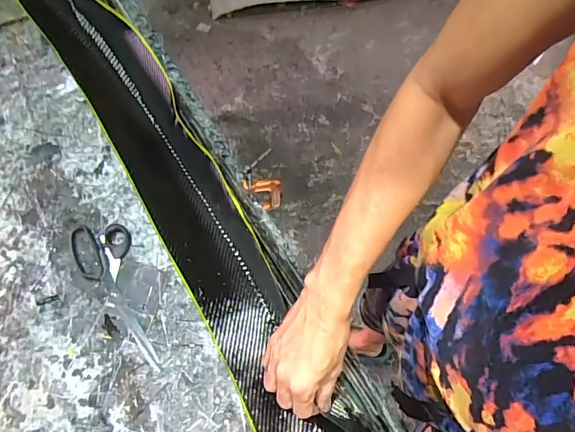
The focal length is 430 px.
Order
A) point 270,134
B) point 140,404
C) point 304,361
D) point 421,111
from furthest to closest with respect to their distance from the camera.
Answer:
point 270,134 > point 140,404 > point 304,361 > point 421,111

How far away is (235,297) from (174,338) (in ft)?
0.349

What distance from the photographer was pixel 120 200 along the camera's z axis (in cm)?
68.7

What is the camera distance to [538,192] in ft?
0.840

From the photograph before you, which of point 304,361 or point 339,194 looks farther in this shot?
point 339,194

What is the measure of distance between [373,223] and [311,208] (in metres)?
1.146

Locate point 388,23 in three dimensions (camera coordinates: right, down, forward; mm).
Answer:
(467, -889, 1966)

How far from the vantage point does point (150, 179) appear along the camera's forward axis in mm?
660

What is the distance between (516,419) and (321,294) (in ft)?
0.608

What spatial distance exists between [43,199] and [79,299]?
0.603 ft

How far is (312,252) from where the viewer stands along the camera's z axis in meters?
1.471

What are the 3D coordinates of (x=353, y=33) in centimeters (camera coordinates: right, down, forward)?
(31.0, -85.1, 198.4)

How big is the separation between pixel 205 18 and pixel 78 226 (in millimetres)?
1689

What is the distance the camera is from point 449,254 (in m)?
0.366

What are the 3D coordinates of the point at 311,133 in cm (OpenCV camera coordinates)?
(9.5, -33.0, 169.8)

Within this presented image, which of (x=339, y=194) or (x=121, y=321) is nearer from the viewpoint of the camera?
(x=121, y=321)

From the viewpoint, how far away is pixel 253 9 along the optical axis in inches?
79.53

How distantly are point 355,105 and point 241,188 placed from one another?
1234 millimetres

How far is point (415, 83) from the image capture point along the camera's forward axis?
361 mm

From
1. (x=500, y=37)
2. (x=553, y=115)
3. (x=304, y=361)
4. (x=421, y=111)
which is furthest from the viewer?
(x=304, y=361)

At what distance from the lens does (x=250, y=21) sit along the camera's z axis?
2.049 meters

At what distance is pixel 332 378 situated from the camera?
0.436 m

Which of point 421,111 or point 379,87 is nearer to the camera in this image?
point 421,111
